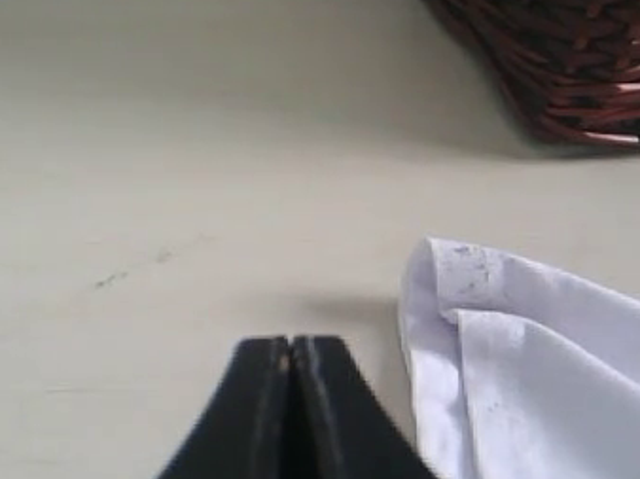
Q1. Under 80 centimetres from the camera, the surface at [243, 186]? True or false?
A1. true

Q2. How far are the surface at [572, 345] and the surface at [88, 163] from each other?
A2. about 22.4 centimetres

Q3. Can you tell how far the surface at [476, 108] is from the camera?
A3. about 48.7 centimetres

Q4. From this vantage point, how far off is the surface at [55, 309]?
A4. about 35.4 centimetres

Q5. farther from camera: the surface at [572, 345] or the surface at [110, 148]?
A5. the surface at [110, 148]

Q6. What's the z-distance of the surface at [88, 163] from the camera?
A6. about 42.5 centimetres

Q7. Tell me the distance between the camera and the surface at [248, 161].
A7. about 43.6 centimetres

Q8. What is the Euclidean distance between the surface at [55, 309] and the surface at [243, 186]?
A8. about 10.7 centimetres

